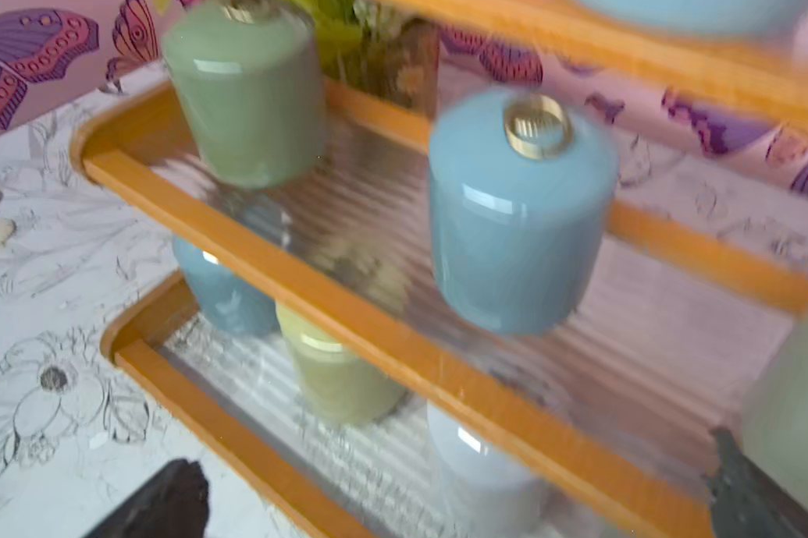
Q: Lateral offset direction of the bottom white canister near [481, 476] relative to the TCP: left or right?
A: right
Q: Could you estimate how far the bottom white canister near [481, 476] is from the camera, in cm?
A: 25.4
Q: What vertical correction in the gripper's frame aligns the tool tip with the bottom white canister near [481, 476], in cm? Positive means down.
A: 14.1
